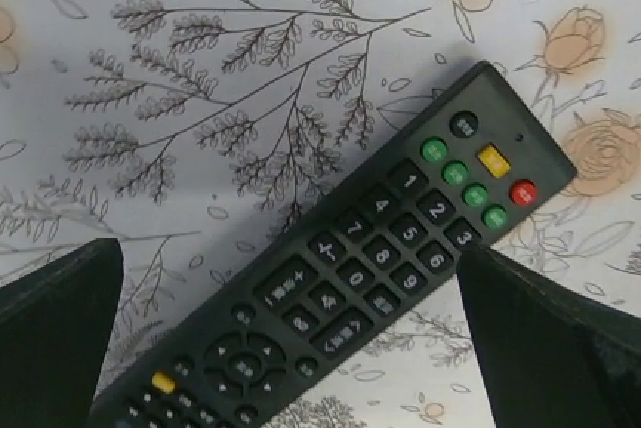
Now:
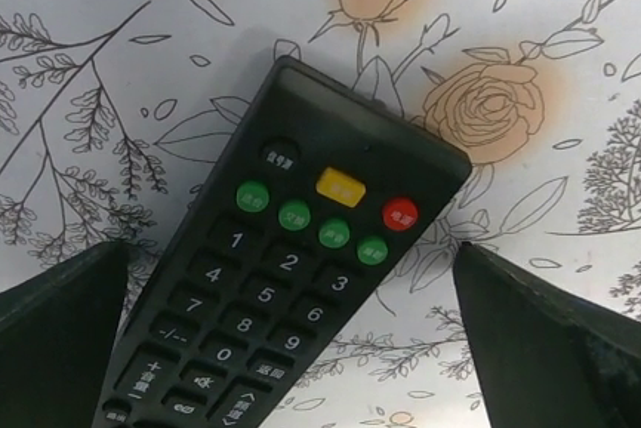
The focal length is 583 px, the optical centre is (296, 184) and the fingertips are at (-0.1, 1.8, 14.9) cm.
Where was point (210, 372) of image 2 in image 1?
[337, 293]
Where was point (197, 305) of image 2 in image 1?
[357, 229]
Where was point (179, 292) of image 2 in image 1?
[348, 214]
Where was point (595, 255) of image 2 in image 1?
[630, 292]
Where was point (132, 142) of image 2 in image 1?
[362, 102]
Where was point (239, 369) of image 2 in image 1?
[357, 299]
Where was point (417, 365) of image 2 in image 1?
[470, 358]
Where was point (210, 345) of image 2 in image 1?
[351, 267]
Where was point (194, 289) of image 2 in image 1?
[359, 215]
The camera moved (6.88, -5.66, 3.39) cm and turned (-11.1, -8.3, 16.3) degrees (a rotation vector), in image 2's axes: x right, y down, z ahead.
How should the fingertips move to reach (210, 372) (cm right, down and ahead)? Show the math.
In image 1: (337, 293)
Lens distortion: small
Without the rotation = (337, 293) rotated by (11.1, 8.3, -16.3) degrees = (435, 153)
Parallax in x = 435 - 210 = 225 px
Pixels from centre = 435 - 296 = 139 px
Depth = (focal length * move right - pixels from centre * move ahead) / parallax = (583 * 6.88 - 139 * 3.39) / 225 = (4011.04 - 471.21) / 225 = 3539.83 / 225 = 15.7 cm
Right of the camera = (x - centre x) * depth / focal length = (210 - 296) * 15.7 / 583 = -2.3 cm
Down from the camera = (y - centre y) * depth / focal length = (372 - 184) * 15.7 / 583 = 5.1 cm
From the fingertips = (right, down, depth) - fingertips = (-2.3, 5.1, 15.7) - (-0.1, 1.8, 14.9) = (-2.2, 3.3, 0.8) cm
If I closed now, would that point be between the fingertips? no
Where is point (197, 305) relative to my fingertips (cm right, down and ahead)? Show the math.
In image 1: (357, 229)
Lens distortion: small
Without the rotation = (357, 229) rotated by (11.1, 8.3, -16.3) degrees = (438, 85)
Parallax in x = 438 - 197 = 241 px
Pixels from centre = 438 - 296 = 142 px
Depth = (focal length * move right - pixels from centre * move ahead) / parallax = (583 * 6.88 - 142 * 3.39) / 241 = (4011.04 - 481.38) / 241 = 3529.66 / 241 = 14.6 cm
Right of the camera = (x - centre x) * depth / focal length = (197 - 296) * 14.6 / 583 = -2.5 cm
Down from the camera = (y - centre y) * depth / focal length = (305 - 184) * 14.6 / 583 = 3.0 cm
From the fingertips = (right, down, depth) - fingertips = (-2.5, 3.0, 14.6) - (-0.1, 1.8, 14.9) = (-2.4, 1.2, -0.3) cm
If I closed now, would that point be between the fingertips? maybe
